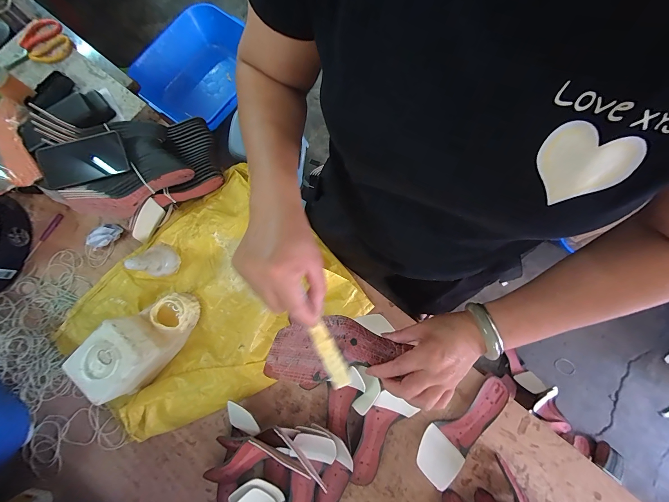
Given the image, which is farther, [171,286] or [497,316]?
[171,286]

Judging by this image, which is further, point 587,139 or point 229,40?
point 229,40

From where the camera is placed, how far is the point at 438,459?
1.698 ft

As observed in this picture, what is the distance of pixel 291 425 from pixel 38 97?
0.925 m

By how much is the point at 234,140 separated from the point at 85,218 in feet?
2.050

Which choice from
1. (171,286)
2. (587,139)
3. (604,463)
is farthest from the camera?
(604,463)

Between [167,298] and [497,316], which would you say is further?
[167,298]

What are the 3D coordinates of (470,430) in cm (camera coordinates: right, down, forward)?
(27.1, 35.9, 56.1)

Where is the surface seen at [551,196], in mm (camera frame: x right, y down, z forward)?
(140, -35, 180)

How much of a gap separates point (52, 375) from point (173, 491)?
364mm

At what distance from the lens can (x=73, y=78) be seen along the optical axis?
663mm

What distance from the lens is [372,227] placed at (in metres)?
0.369

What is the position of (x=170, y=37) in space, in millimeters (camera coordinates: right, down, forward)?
(-800, -1042, 1373)

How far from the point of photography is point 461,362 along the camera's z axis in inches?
12.90

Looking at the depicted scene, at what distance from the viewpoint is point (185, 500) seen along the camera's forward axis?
56.7 centimetres

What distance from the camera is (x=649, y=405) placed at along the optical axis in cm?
121.7

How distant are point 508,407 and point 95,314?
89.6 cm

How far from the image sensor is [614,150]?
0.511ft

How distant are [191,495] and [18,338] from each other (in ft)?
1.707

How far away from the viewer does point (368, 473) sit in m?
0.550

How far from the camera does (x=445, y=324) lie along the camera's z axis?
34.7cm

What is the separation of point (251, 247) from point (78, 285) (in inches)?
25.59

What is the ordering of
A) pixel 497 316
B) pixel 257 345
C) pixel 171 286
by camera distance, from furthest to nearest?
pixel 171 286, pixel 257 345, pixel 497 316
